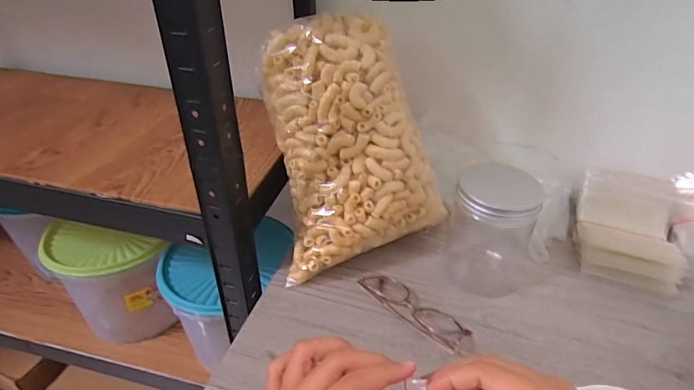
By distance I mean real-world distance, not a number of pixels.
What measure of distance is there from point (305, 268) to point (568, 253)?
0.35 metres

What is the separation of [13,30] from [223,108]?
70.2cm

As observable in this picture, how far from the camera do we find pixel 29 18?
832 mm

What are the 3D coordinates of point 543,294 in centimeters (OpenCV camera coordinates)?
(23.4, 11.8, 51.8)

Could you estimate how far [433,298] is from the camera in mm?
511

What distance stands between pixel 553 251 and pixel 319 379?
436mm

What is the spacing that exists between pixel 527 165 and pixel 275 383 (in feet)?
1.85

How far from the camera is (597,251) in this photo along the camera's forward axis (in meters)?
0.53

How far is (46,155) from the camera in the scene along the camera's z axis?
57.2cm

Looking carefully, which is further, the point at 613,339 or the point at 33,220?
the point at 33,220

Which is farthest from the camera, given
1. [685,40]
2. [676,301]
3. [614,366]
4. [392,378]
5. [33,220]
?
[33,220]

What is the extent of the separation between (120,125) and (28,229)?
0.35 metres

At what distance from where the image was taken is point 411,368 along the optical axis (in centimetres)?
25.7

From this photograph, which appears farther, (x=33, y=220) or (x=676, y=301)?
(x=33, y=220)

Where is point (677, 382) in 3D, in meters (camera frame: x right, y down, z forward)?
(0.318, 0.181, 0.419)

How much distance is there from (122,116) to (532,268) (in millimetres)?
631

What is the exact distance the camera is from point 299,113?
50.9 cm

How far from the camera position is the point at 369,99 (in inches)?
19.39

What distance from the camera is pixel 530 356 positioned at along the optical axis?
0.45 meters

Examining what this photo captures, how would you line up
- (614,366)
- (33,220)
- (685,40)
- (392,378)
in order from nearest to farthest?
(392,378), (614,366), (685,40), (33,220)

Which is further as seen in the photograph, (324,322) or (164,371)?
(164,371)

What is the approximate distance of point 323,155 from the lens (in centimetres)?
50.3

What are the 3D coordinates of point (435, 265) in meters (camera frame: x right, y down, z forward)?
(0.111, 0.088, 0.550)
